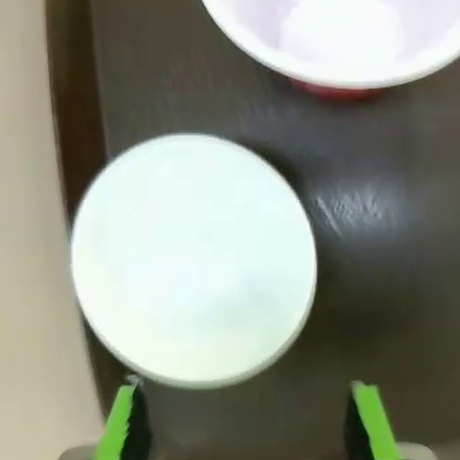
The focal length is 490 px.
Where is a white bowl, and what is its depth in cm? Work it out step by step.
Position in the image: (196, 260)
Edge pixels: (193, 134), (193, 388)
Size in pixels = 388 − 134 = 254 px
Actual size ≈ 11.3 cm
Depth = focal length × actual size ÷ size in pixels = 490 × 11.3 ÷ 254 = 21.8 cm
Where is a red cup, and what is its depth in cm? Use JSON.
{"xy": [345, 3], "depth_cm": 22.5}
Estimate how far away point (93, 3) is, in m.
0.251
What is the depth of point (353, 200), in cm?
24.8
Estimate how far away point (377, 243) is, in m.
0.250
